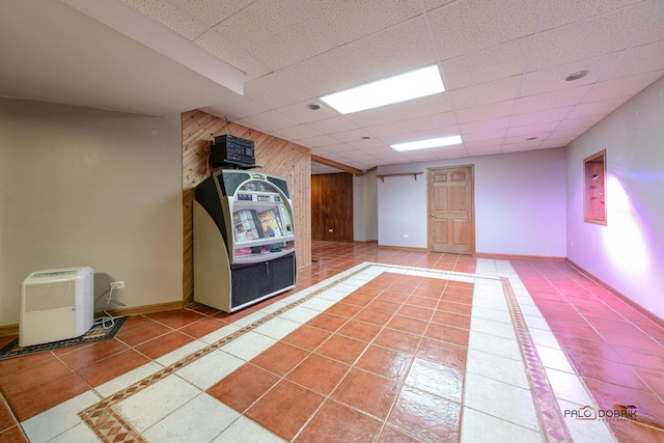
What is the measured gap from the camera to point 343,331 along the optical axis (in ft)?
7.91

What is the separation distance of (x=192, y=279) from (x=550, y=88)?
488 cm

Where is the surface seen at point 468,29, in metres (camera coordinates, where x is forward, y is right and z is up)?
(1.85, 1.04, 1.46)

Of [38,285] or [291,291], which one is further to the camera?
[291,291]

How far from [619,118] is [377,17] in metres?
3.78

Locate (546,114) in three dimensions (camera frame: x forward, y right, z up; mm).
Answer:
(3512, 3094, 1543)

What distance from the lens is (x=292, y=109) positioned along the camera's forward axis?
10.7ft

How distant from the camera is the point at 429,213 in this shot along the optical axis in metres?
6.87

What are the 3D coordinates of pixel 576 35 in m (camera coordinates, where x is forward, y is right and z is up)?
(1.90, 1.91, 1.45)

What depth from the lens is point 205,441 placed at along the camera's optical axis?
4.13 feet

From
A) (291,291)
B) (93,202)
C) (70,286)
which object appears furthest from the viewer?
(291,291)

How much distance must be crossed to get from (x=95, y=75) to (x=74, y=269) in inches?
71.9

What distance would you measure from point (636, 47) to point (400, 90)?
192 centimetres

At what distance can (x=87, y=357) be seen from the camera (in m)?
2.01

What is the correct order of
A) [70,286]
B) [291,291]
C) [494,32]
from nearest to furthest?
[494,32] → [70,286] → [291,291]

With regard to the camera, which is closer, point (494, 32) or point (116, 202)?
point (494, 32)

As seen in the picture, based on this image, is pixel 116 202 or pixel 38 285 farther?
pixel 116 202

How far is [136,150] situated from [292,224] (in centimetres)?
205

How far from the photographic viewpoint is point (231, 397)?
1.56m

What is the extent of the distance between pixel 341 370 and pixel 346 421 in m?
0.44

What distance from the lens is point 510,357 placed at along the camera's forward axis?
6.43ft

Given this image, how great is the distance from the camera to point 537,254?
568cm

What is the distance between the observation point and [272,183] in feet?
10.9
